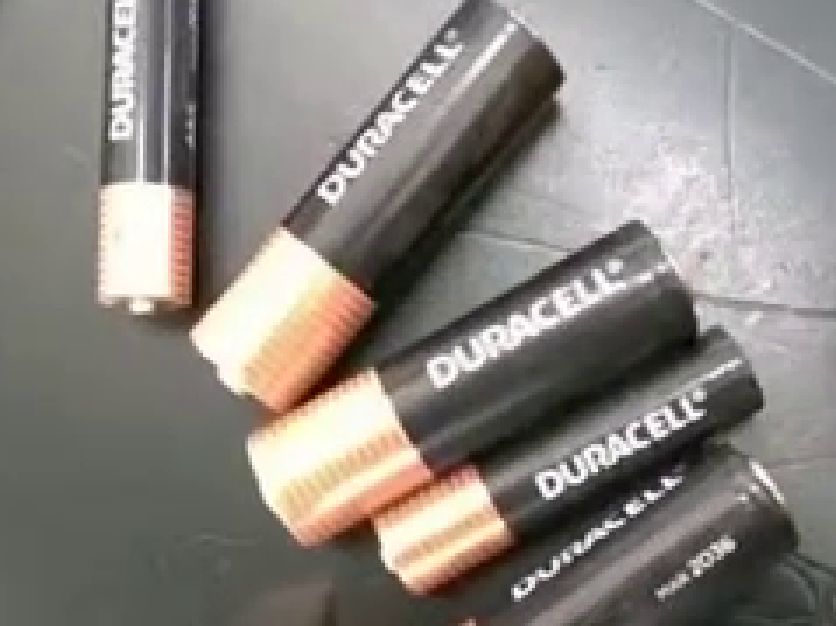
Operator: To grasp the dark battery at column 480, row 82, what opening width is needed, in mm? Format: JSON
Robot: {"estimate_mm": 13}
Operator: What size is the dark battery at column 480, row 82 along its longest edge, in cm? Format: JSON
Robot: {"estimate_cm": 5.1}
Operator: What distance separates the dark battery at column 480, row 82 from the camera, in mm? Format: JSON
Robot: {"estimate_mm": 124}
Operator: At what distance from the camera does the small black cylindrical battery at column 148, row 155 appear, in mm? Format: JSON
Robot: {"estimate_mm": 130}
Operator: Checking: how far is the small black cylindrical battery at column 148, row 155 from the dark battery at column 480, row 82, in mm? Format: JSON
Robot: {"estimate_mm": 39}
